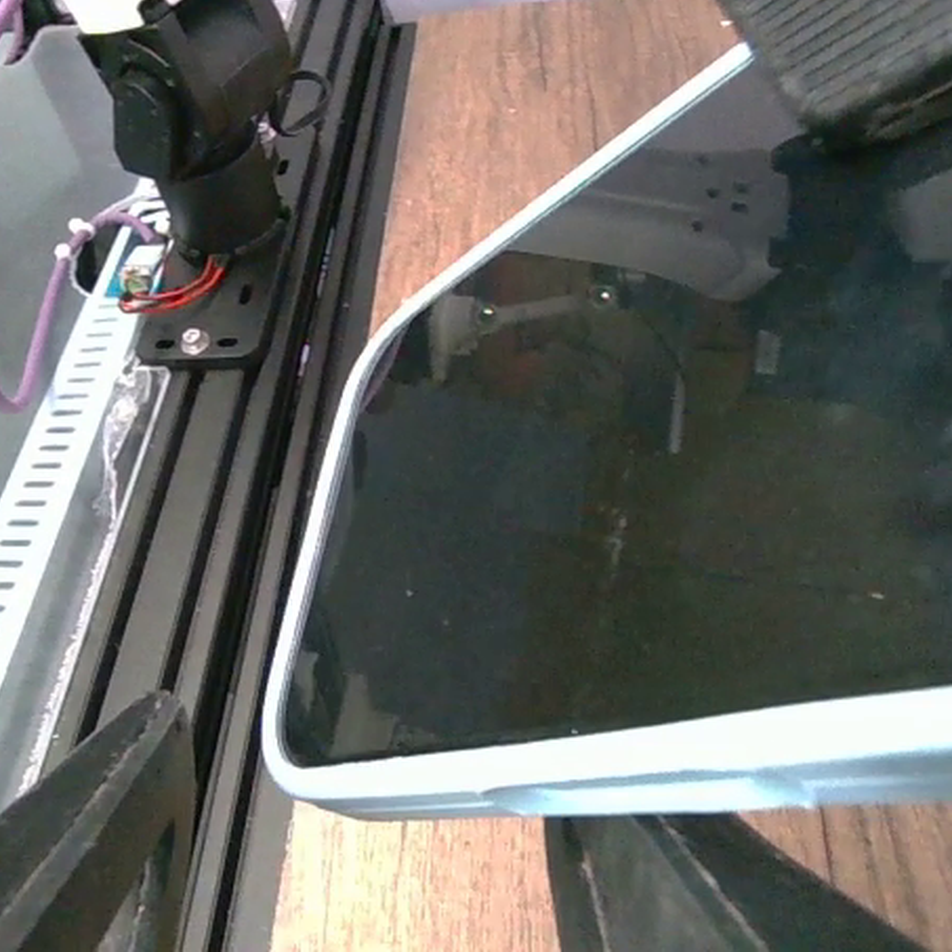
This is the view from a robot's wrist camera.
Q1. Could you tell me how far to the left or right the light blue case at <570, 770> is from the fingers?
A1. 1.5 cm to the right.

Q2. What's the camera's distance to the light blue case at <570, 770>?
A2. 6.3 cm.

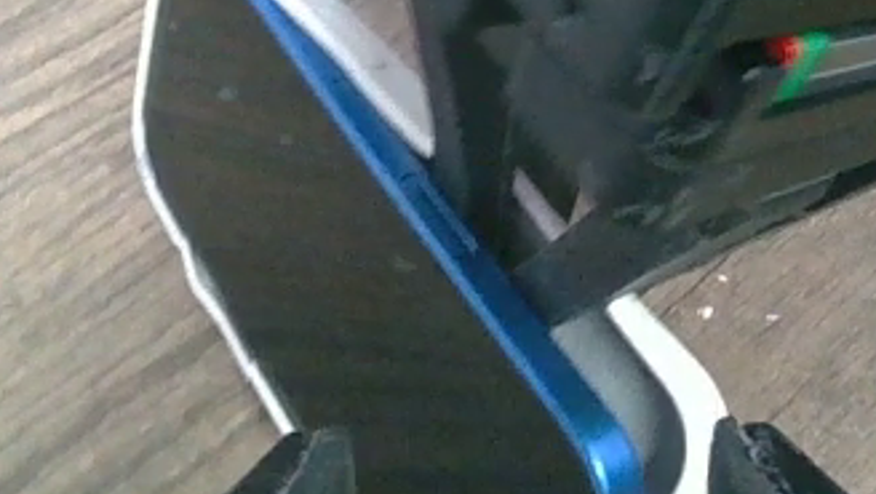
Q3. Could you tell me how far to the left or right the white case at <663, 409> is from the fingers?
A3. 1.8 cm to the right.

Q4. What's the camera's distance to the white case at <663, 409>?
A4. 14.4 cm.

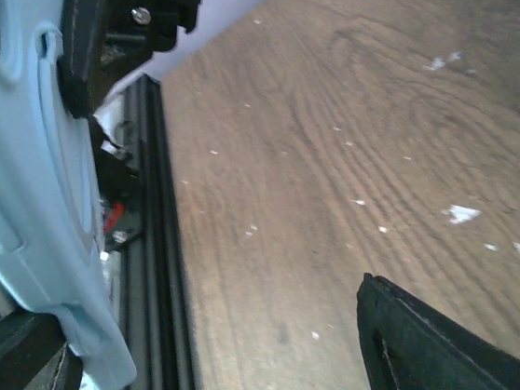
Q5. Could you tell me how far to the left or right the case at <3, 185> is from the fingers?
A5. 3.4 cm to the left.

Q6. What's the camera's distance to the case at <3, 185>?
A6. 5.5 cm.

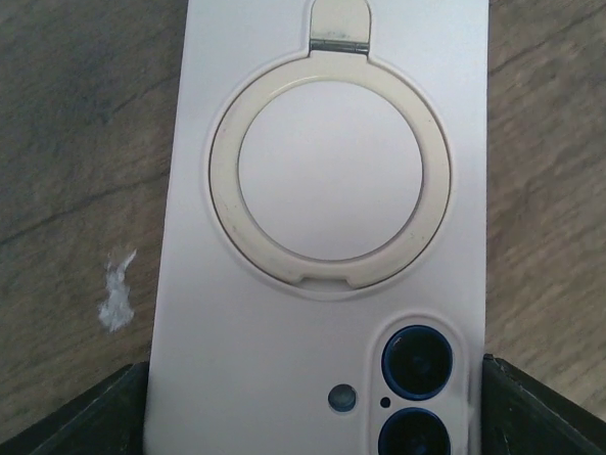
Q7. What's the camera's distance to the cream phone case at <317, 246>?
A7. 9.1 cm.

